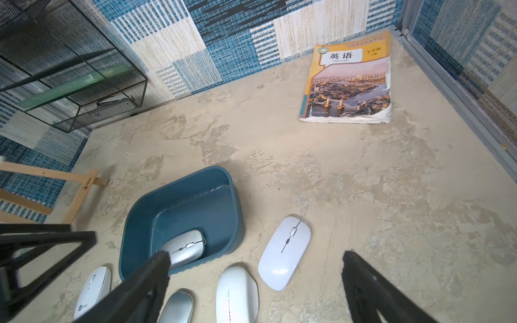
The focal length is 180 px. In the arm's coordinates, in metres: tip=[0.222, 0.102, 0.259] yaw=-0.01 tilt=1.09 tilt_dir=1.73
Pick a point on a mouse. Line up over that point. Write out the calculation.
Mouse: pixel (288, 243)
Where the gripper would land: (303, 284)
Offset right in the picture ≈ -0.017 m
Offset up in the picture ≈ 0.053 m
Picture right, in the arm's axes = (cos(yaw), sin(yaw)) = (cos(-0.01), sin(-0.01)) = (1.000, -0.010)
Picture up, in the arm's axes = (-sin(yaw), cos(yaw)) = (0.010, 1.000)
Move = offset right × picture right + offset up × picture up = -0.017 × (1.000, -0.010) + 0.053 × (0.010, 1.000) = (-0.016, 0.053) m
Target = tip + move = (0.222, 0.102) + (-0.016, 0.053) = (0.206, 0.155) m
Length of the move = √((-0.016)² + 0.053²) = 0.055 m
Lined up before moving (within 0.02 m)? 0.055 ≥ 0.02, so no
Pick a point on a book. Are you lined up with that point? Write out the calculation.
Book: pixel (347, 91)
Where the gripper would land: (303, 284)
Offset right in the picture ≈ 0.151 m
Offset up in the picture ≈ 0.357 m
Picture right, in the arm's axes = (cos(yaw), sin(yaw)) = (cos(-0.01), sin(-0.01)) = (1.000, -0.010)
Picture up, in the arm's axes = (-sin(yaw), cos(yaw)) = (0.010, 1.000)
Move = offset right × picture right + offset up × picture up = 0.151 × (1.000, -0.010) + 0.357 × (0.010, 1.000) = (0.155, 0.355) m
Target = tip + move = (0.222, 0.102) + (0.155, 0.355) = (0.377, 0.457) m
Length of the move = √(0.155² + 0.355²) = 0.387 m
Lined up (within 0.02 m)? 0.387 ≥ 0.02, so no
